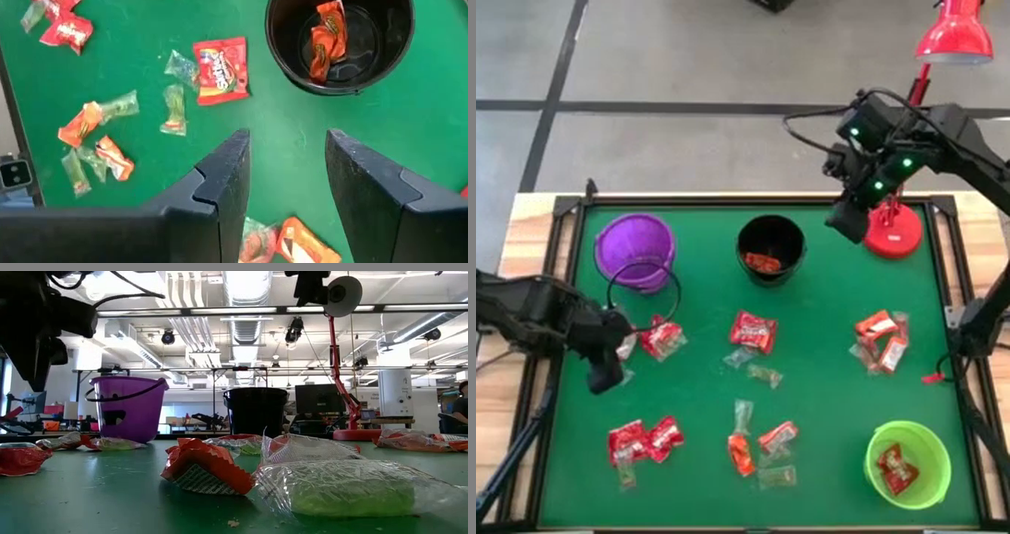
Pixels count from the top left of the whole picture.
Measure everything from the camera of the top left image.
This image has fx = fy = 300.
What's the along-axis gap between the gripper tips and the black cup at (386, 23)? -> Roughly 279 mm.
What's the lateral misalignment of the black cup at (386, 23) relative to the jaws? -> Approximately 136 mm to the right.
